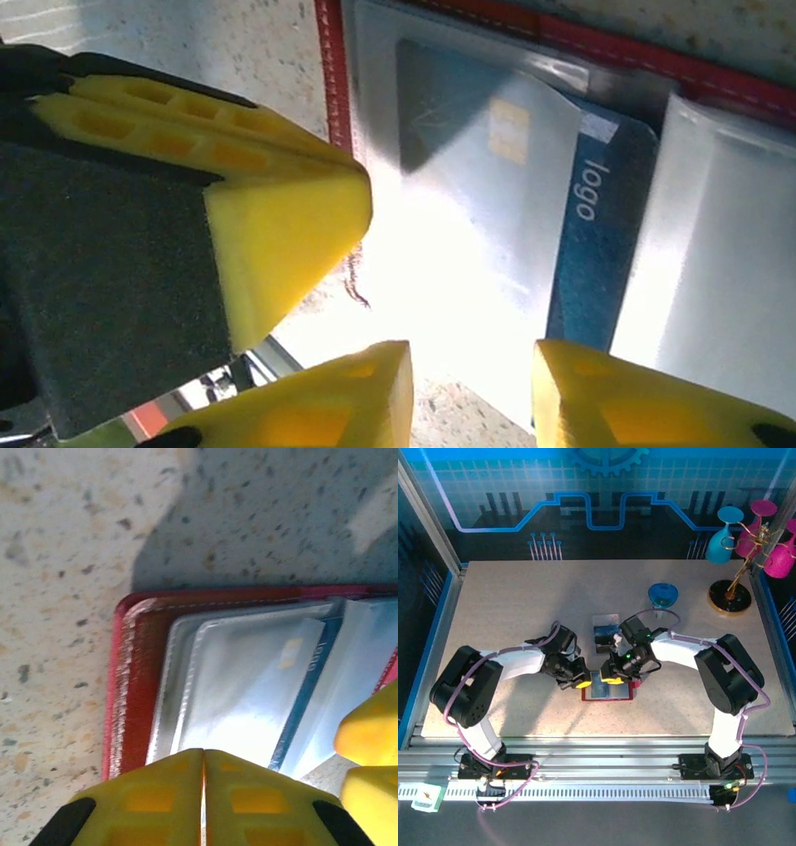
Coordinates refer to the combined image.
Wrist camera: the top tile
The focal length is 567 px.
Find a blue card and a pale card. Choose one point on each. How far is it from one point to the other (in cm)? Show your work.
Blue card: at (594, 238), depth ≈ 9.6 cm
Pale card: at (462, 209), depth ≈ 11.8 cm
Difference in the image plane ≈ 2.3 cm
Depth difference = 11.8 - 9.6 = 2.2 cm
Distance = √(difference in the image plane² + depth difference²) = √(2.3² + 2.2²) = 3.2 cm
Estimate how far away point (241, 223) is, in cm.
9.7
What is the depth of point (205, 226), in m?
0.10
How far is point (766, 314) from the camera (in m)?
0.08
